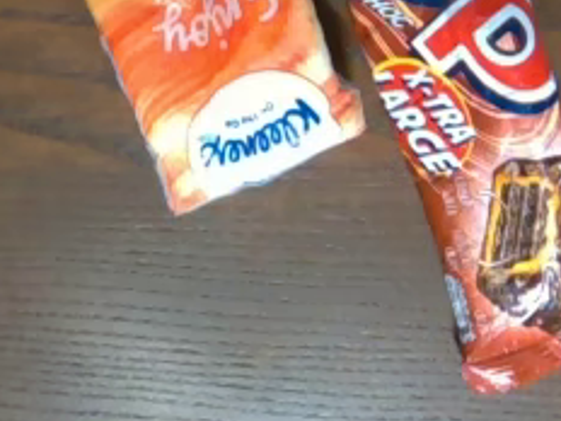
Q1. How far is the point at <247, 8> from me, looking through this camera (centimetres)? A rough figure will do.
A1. 18 centimetres

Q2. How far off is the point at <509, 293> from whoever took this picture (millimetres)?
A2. 207 millimetres

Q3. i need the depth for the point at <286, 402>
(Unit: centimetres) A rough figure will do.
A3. 23 centimetres

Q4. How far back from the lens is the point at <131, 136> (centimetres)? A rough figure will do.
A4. 22 centimetres

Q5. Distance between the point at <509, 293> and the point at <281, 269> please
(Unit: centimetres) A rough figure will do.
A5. 6 centimetres

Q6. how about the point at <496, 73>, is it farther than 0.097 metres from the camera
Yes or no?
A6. Yes

